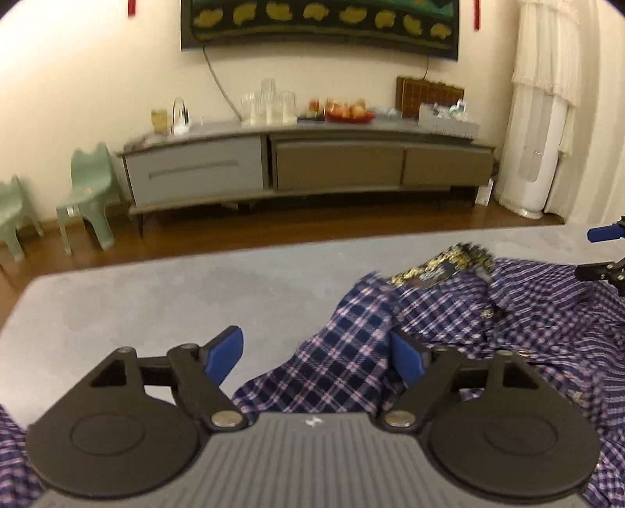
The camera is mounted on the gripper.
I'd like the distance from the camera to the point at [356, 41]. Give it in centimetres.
It's roughly 107.1 centimetres from the lens.
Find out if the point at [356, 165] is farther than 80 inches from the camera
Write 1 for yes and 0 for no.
0
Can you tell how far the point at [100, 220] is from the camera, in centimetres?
Depth: 112.1 centimetres.
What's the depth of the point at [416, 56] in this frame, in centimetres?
118.6 centimetres.
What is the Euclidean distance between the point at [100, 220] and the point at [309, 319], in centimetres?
Around 137.7 centimetres.
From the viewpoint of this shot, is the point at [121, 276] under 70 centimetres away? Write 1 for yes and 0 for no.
1
